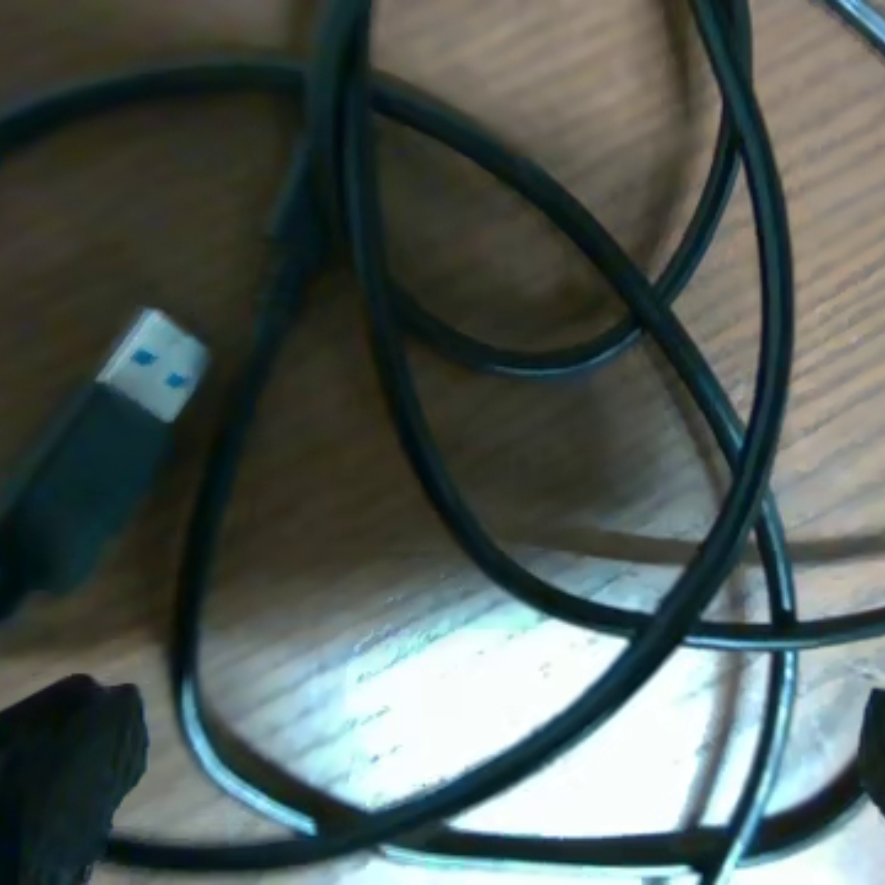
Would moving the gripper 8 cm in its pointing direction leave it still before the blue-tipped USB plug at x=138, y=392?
no

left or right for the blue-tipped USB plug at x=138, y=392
left

